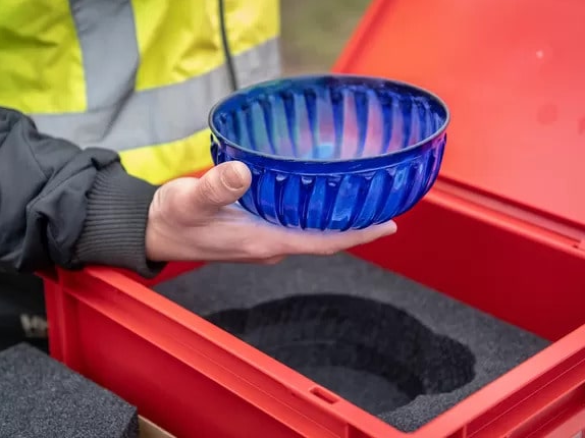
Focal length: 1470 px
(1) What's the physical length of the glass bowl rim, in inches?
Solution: Around 7.3 inches, longest side.
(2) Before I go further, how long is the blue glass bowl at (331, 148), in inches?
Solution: About 6.7 inches, I think.
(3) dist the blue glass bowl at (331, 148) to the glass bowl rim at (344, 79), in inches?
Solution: The distance is about 2.5 inches.
